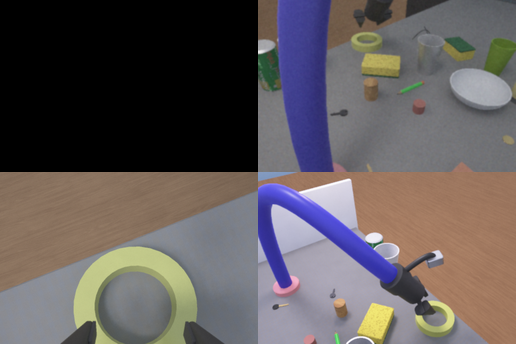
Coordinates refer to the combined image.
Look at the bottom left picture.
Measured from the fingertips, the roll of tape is 7.7 centimetres away.
